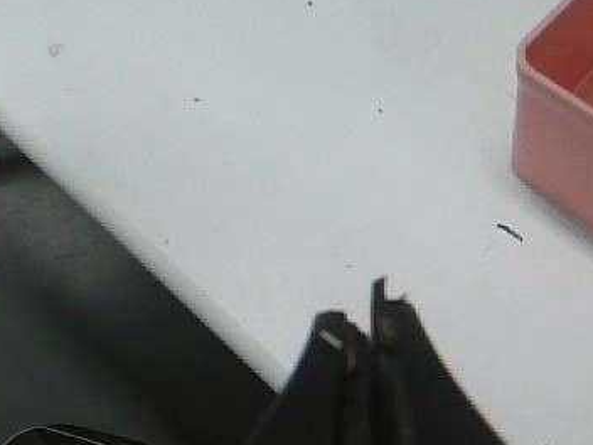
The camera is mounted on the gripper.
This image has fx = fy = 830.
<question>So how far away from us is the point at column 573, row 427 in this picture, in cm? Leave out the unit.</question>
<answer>38.9</answer>
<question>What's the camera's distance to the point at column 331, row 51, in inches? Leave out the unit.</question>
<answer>19.3</answer>
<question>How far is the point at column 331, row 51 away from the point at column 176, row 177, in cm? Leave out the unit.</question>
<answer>12.0</answer>
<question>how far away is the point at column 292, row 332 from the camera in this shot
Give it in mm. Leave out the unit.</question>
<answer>420</answer>
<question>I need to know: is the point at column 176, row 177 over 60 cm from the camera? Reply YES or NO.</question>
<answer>NO</answer>
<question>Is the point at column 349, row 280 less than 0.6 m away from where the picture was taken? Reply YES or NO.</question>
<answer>YES</answer>
